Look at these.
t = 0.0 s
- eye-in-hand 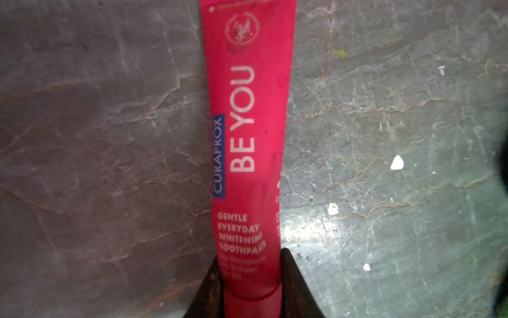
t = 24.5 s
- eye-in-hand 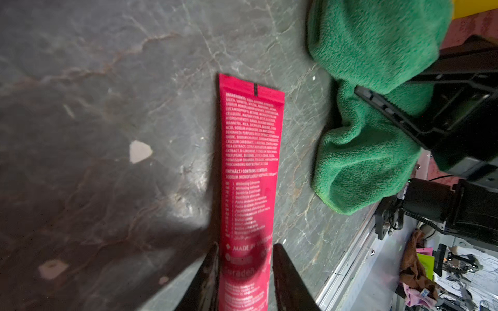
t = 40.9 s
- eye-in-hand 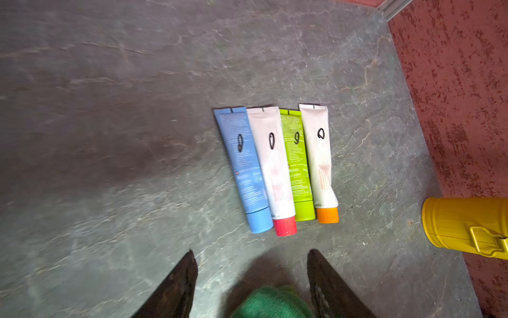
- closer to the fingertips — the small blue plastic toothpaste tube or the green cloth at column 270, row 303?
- the green cloth
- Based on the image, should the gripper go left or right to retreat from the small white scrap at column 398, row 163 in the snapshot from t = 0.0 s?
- left
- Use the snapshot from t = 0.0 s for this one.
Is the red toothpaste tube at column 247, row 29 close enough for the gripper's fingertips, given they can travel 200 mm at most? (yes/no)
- yes
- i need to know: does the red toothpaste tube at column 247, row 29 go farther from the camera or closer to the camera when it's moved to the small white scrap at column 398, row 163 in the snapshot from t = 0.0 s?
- farther
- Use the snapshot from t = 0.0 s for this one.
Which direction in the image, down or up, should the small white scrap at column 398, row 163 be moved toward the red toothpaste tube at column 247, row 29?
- up
